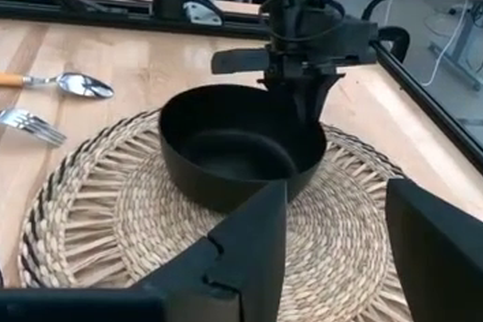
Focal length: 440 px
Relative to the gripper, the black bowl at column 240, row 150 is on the left.
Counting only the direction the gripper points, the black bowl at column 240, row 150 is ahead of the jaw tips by 346 mm.
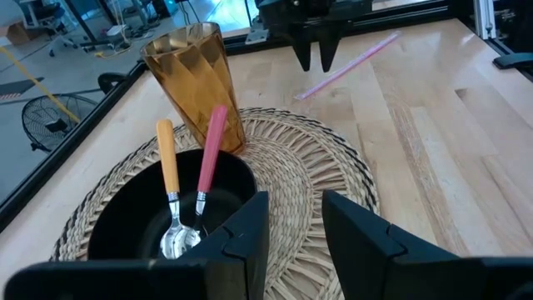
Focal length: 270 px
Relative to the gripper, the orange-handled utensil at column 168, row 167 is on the left.
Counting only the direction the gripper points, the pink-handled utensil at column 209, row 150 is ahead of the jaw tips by 171 mm.
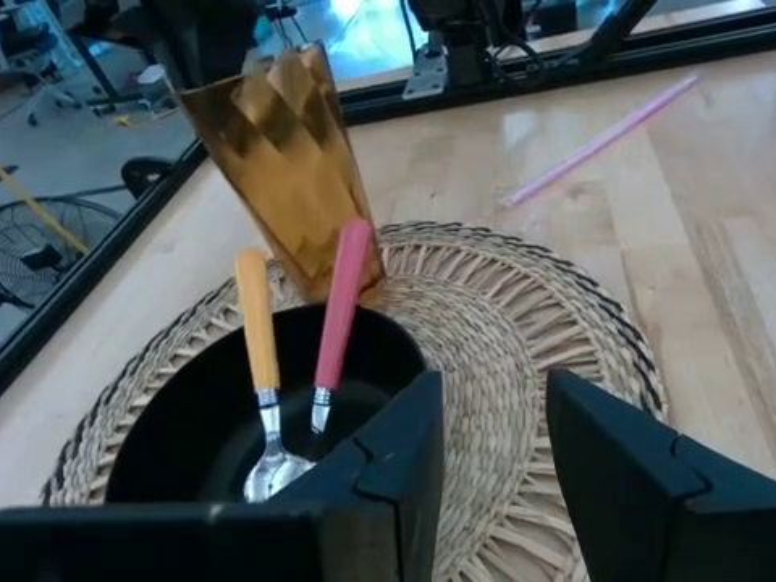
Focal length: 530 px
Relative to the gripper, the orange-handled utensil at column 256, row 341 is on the left.
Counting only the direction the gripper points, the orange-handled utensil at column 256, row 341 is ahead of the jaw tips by 165 mm.
